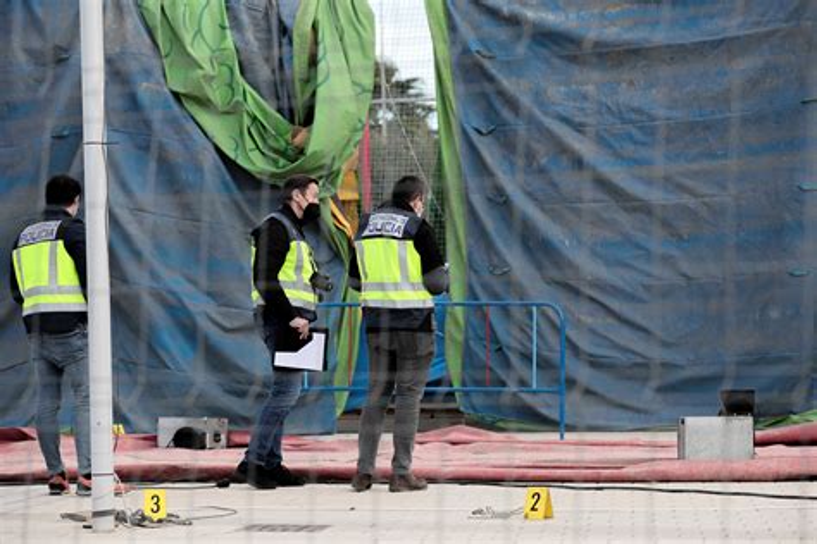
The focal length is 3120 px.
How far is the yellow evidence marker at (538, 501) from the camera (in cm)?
1203.9
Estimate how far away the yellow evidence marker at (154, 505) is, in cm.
1223.4
